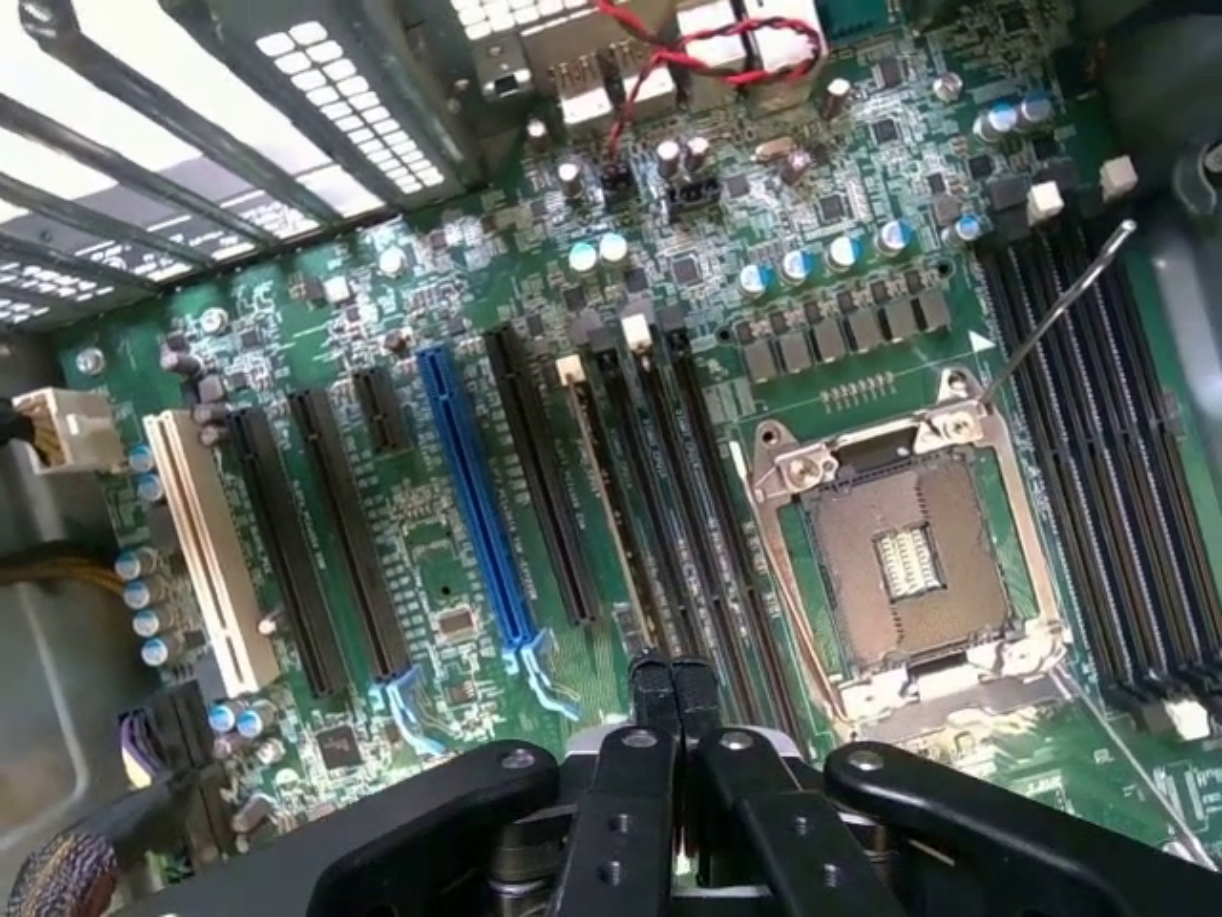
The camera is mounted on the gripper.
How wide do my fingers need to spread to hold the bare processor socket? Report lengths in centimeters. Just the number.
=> 7.8
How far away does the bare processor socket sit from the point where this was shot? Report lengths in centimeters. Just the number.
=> 22.1
